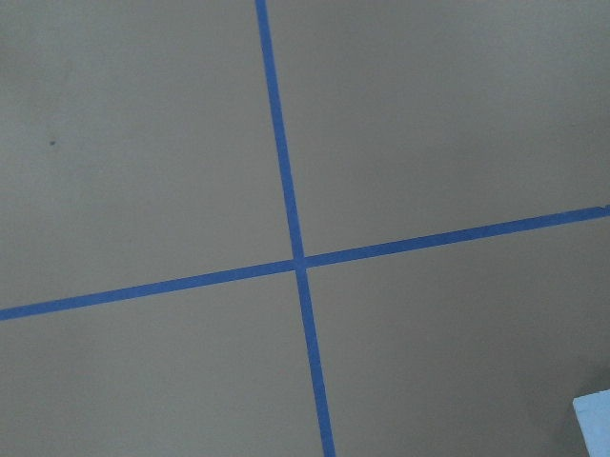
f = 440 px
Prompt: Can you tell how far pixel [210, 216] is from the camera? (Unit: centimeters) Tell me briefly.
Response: Roughly 40.8 cm from the viewpoint.

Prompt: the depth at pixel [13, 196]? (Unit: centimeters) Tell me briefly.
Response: Depth: 42.3 cm.

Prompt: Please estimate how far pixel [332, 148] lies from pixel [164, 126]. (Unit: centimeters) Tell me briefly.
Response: 16.1 cm

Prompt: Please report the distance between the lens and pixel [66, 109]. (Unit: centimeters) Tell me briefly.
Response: About 42.9 cm.

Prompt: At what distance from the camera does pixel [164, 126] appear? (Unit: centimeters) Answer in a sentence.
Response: That's 42.1 cm.

